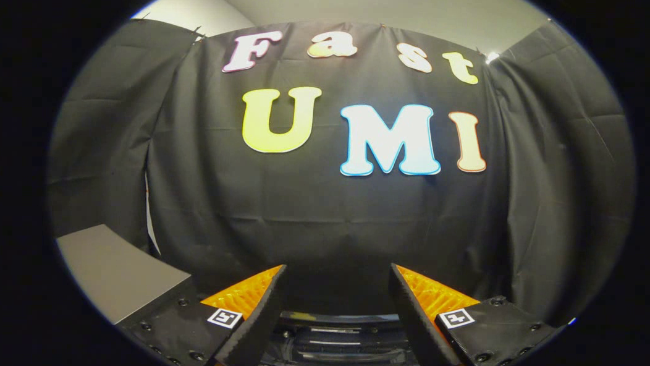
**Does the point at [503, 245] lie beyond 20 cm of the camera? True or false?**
True

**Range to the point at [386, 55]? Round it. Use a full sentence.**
From the look of it, the point at [386, 55] is 72 cm from the camera.

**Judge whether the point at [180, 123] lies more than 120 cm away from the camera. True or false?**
False

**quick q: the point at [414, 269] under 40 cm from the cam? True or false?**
False

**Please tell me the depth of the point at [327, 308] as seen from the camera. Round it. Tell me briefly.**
The depth of the point at [327, 308] is 68 cm.

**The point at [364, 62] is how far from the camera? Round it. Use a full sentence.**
In this image, the depth of the point at [364, 62] is roughly 73 cm.

